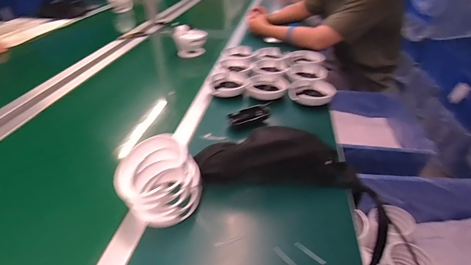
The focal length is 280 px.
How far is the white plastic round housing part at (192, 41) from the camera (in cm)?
110.2
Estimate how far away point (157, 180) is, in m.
0.420
